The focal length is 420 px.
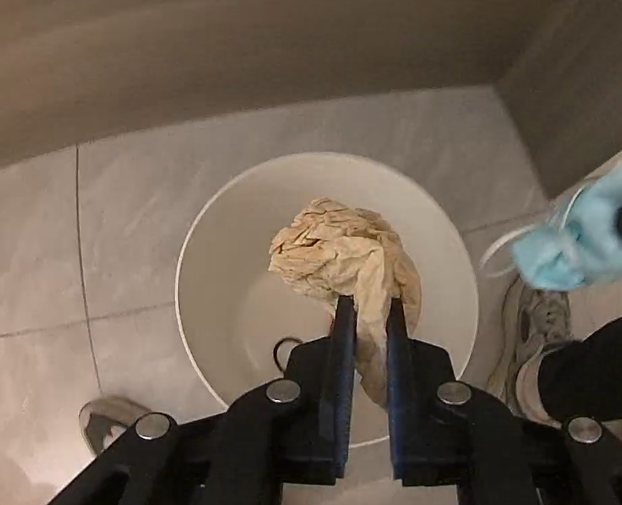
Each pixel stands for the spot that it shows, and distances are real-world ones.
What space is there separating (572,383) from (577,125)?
428mm

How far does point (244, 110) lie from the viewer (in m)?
0.659

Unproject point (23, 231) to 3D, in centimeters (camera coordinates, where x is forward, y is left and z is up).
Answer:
(56.8, 47.7, 2.0)

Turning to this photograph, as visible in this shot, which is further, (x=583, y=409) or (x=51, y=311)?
(x=51, y=311)

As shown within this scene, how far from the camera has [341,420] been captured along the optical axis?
7.9cm

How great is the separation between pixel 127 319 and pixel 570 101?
30.44 inches

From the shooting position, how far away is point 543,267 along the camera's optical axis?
0.137 metres

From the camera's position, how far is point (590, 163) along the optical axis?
1.846 feet

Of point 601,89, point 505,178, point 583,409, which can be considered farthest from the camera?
point 505,178

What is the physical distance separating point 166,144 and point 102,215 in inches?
6.07

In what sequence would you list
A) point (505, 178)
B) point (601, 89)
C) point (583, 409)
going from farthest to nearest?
point (505, 178), point (601, 89), point (583, 409)

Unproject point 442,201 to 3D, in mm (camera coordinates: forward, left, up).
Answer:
(662, -215, 83)

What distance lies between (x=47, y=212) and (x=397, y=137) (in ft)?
1.991

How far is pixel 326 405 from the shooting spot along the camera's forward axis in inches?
3.22

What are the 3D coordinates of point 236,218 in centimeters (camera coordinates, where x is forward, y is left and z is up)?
(37.7, 6.8, 3.0)

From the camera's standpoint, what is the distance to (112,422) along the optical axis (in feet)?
1.477

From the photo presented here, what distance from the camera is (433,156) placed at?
68.4cm

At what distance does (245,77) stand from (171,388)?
0.457 metres

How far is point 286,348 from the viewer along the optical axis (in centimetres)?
53.3

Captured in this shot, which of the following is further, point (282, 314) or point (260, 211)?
point (282, 314)

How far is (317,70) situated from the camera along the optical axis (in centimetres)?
60.3

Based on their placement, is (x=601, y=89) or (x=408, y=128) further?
(x=408, y=128)

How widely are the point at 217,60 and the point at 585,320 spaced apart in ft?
2.465
